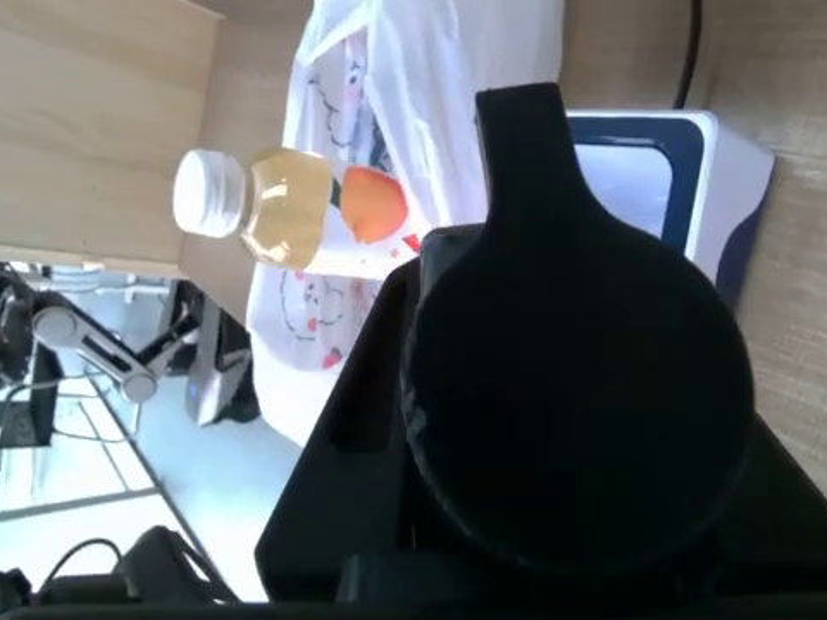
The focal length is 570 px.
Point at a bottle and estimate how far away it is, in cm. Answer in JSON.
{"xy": [314, 223], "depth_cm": 27.8}
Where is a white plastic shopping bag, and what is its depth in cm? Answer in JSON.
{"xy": [398, 61], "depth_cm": 27.9}
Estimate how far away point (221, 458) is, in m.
2.09
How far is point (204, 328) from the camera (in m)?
1.77
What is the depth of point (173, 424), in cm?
243.9
